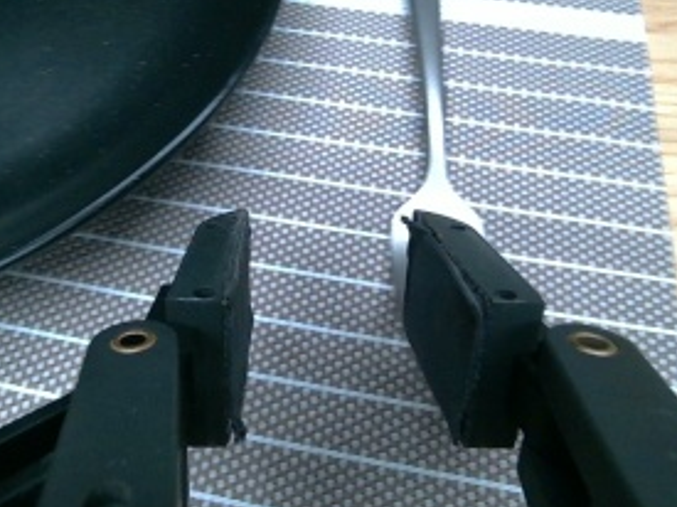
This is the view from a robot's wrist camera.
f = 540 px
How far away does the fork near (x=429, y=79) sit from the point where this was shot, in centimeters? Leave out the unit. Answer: 14.9
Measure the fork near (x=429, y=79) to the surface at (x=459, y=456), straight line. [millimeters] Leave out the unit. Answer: 96
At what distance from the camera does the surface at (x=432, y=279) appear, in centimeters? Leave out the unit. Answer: 9.1
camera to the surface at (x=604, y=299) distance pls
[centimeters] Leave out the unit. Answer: 13.0
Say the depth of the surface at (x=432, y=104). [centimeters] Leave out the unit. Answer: 14.6
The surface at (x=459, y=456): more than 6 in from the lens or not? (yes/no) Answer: No.
